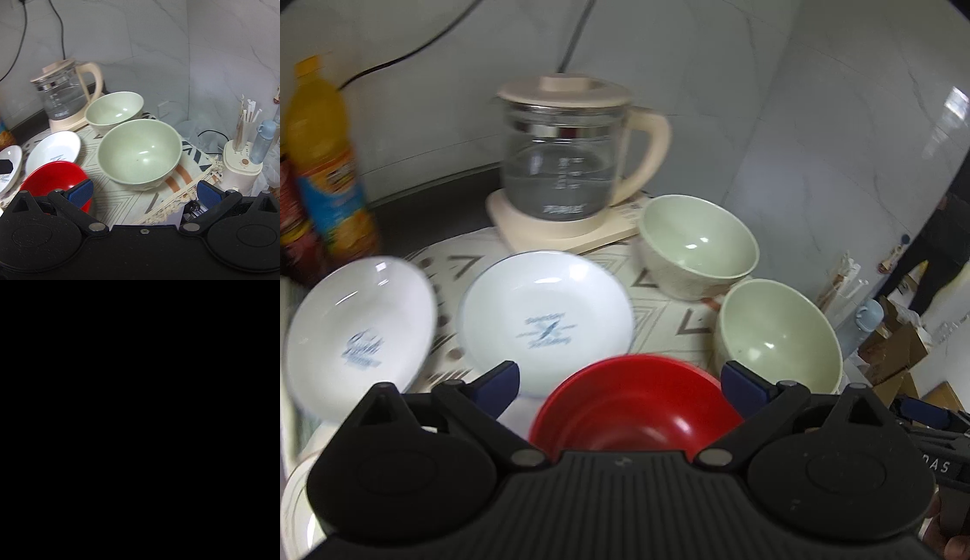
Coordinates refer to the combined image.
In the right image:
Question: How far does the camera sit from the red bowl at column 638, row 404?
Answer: 24.4 cm

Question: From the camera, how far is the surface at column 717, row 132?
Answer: 73.5 cm

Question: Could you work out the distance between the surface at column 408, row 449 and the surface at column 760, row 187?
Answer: 103.1 cm

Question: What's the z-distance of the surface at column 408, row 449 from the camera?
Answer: 5.2 cm

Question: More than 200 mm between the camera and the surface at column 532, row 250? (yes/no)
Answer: Yes

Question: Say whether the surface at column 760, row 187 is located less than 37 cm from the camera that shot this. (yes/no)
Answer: No

